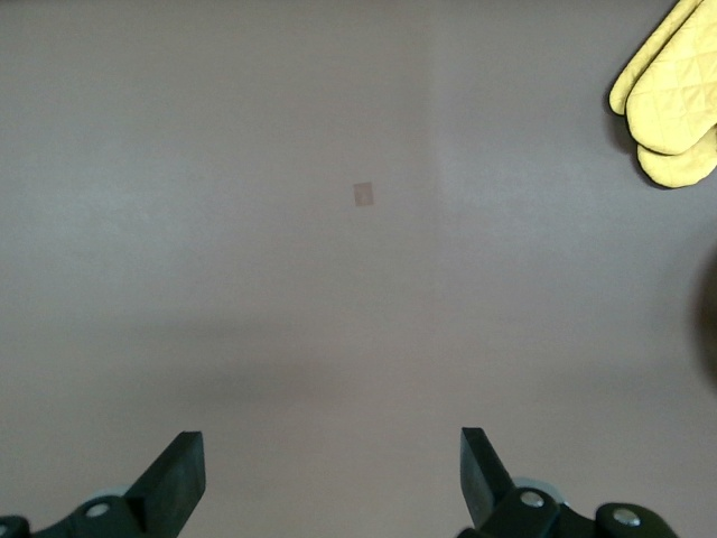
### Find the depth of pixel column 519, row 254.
56.0 centimetres

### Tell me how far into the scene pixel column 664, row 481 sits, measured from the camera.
57.0 centimetres

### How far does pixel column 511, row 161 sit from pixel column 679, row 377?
35.7 centimetres

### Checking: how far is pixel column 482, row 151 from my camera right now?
55.4 centimetres

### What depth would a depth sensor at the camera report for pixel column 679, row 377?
56.1 centimetres

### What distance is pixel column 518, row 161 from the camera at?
55.3 centimetres

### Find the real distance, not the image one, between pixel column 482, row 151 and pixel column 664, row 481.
49.7 centimetres

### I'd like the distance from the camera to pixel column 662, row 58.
50.8 centimetres

